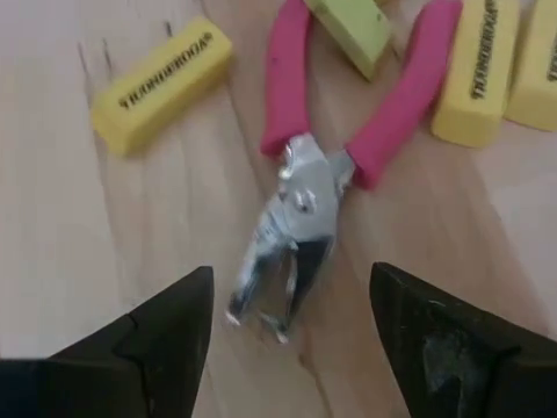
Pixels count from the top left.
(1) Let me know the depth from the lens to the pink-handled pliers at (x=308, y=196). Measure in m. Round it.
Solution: 0.12
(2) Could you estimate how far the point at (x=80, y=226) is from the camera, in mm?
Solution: 133
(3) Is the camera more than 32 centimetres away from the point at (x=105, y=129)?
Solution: No
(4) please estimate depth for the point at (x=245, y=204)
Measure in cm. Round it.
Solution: 14
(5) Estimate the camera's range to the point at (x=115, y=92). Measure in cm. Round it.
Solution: 14
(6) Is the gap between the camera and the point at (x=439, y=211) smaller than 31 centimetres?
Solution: Yes
